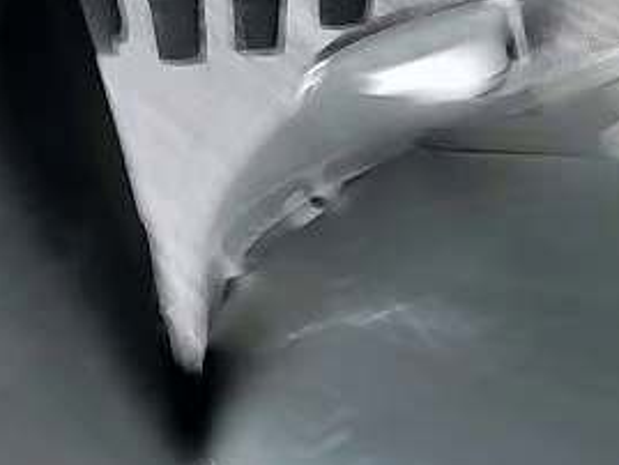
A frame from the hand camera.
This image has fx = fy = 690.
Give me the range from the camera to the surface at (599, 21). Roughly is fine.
57 cm

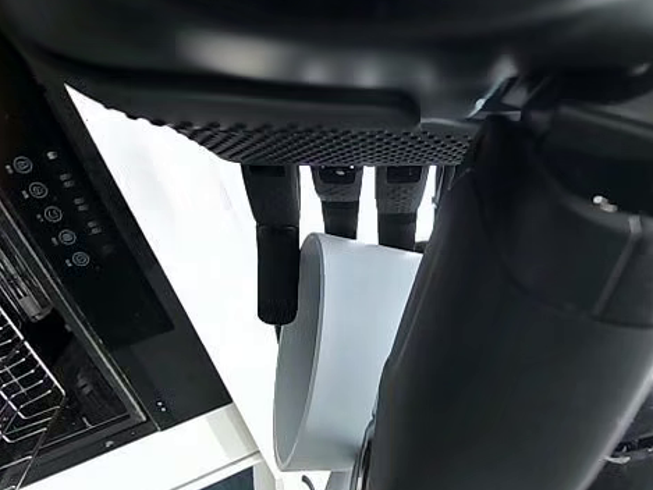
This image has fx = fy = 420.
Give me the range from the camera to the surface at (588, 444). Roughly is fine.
7 cm

